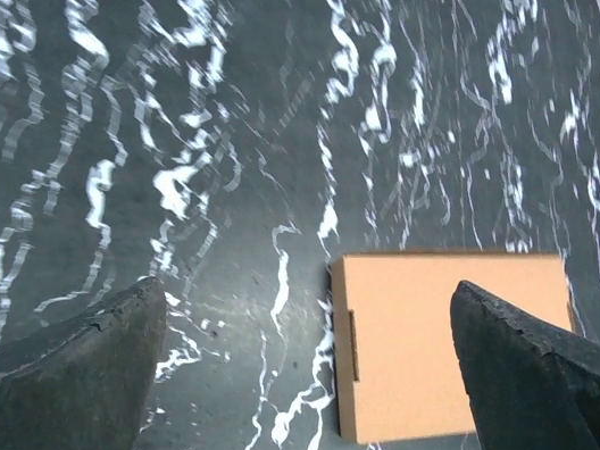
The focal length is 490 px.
Which object, pixel [503, 201] or pixel [400, 398], has more distance to the camera?
pixel [503, 201]

What is the distance between the camera and pixel [514, 264] (centimetres)? Number only.
40.0

What's the z-distance of pixel [583, 431] from the camera (centimetres)? Number only.
7.4

Give me the depth of pixel [359, 289]. Measure in centimetres. Number only.
36.0

